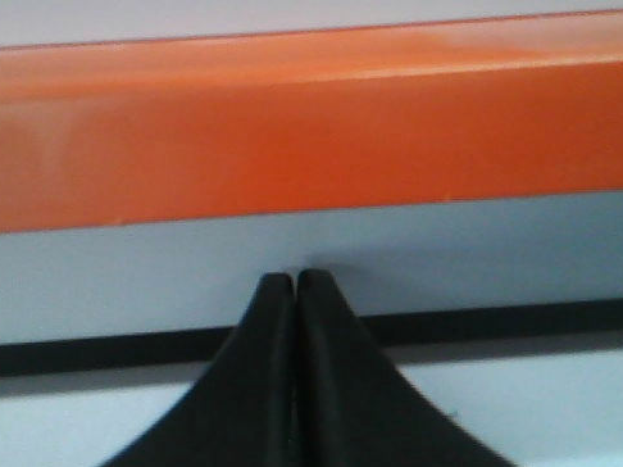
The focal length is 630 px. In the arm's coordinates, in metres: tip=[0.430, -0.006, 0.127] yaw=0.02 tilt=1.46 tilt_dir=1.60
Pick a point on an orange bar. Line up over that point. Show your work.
Orange bar: at (309, 122)
Spot straight below the gripper: (294, 314)
Offset right in the image ≈ 0.004 m
Offset up in the image ≈ -0.003 m
Image right, in the arm's axes = (cos(yaw), sin(yaw)) = (cos(0.02), sin(0.02)) = (1.000, 0.020)
Image up, in the arm's axes = (-sin(yaw), cos(yaw)) = (-0.020, 1.000)
Move = offset right * image right + offset up * image up = 0.004 * (1.000, 0.020) + (-0.003) * (-0.020, 1.000) = (0.004, -0.003) m
Goal = tip + move = (0.430, -0.006) + (0.004, -0.003) = (0.434, -0.009) m
Distance to move = sqrt(0.004^2 + (-0.003)^2) = 0.005 m
Already lined up (within 0.02 m)? 0.005 < 0.02, so yes
